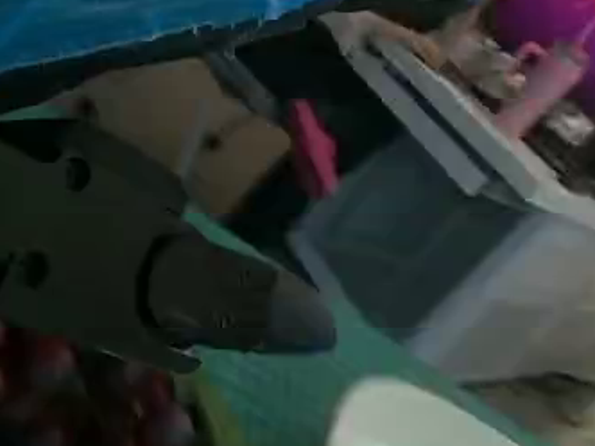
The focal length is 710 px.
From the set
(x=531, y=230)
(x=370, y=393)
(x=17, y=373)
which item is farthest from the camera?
(x=531, y=230)

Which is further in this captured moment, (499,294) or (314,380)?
(499,294)

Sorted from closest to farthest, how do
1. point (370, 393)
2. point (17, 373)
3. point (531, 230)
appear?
point (17, 373) → point (370, 393) → point (531, 230)

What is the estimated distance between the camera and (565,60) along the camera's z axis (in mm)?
1838

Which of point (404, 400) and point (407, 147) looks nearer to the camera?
point (404, 400)

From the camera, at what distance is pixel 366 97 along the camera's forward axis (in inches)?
80.17

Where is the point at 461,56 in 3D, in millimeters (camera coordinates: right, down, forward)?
(528, -537, 2199)

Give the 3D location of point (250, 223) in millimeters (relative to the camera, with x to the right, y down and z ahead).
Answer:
(-142, -3, 2170)

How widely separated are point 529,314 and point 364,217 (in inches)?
23.14

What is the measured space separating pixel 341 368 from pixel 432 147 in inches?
55.21

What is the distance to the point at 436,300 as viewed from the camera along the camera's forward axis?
1.967m

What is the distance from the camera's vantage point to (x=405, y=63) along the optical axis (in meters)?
1.924

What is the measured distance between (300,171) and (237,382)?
150.6cm

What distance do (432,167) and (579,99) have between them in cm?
48.2

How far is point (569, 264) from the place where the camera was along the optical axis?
79.78 inches

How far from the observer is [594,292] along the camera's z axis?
2321 mm

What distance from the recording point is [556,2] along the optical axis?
6.618 ft

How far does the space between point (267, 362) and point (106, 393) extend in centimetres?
17.5

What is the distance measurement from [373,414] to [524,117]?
1737 millimetres

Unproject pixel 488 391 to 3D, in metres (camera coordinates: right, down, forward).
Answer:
(0.650, 0.570, 2.401)

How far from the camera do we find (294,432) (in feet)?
1.282

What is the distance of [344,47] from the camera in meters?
2.052

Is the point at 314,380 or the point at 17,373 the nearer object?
the point at 17,373
